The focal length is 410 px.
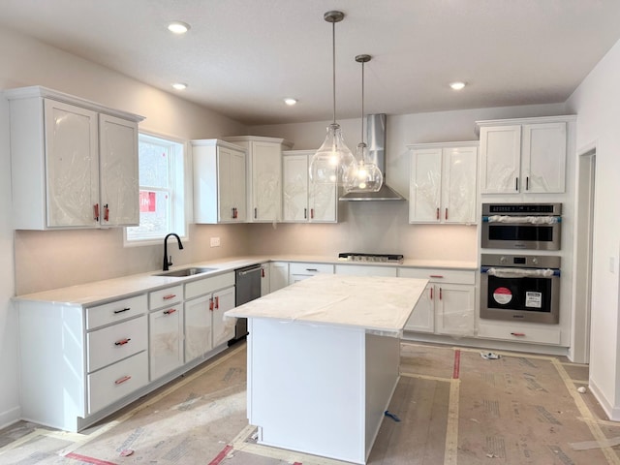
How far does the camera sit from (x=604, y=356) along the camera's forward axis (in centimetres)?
315

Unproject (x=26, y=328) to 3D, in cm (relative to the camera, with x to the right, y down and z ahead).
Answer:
(-196, 67, 283)

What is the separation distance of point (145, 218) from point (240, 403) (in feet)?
6.98

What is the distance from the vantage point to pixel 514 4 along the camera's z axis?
2436 millimetres

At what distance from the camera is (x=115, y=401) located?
294 centimetres

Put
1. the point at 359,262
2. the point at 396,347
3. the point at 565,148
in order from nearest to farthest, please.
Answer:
the point at 396,347 → the point at 565,148 → the point at 359,262

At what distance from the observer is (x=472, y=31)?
2814 millimetres

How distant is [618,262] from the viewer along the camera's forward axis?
2869mm

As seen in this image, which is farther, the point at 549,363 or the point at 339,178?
the point at 549,363

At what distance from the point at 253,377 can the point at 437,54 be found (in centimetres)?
278

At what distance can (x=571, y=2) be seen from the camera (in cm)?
241

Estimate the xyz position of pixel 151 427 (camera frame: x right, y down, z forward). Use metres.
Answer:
(-1.08, 1.33, 2.79)

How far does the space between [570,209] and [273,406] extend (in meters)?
3.47

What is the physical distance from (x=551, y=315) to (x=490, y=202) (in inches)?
51.1

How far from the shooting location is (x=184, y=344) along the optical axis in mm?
3658

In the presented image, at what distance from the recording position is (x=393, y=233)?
210 inches

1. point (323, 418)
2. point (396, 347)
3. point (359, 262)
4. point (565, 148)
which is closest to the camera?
point (323, 418)

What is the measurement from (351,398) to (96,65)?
10.8 ft

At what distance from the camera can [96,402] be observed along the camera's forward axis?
2.75m

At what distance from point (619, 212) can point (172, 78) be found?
380 centimetres

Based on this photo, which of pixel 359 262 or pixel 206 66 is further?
pixel 359 262

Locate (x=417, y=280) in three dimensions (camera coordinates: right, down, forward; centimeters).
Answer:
(95, 43, 363)
